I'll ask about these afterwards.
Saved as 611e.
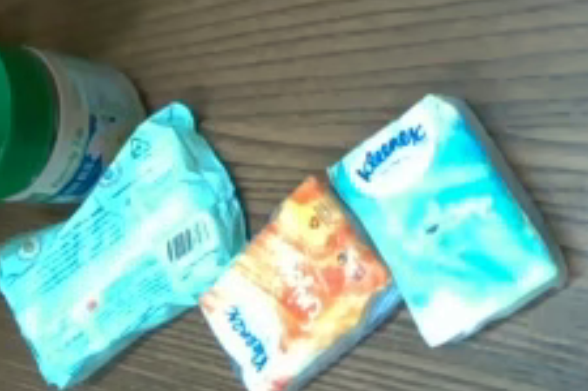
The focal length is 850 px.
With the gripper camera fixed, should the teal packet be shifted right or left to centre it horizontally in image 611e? right
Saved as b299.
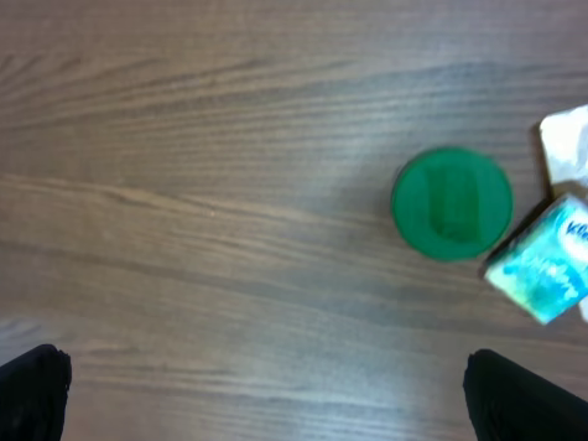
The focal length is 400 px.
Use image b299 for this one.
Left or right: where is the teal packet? right
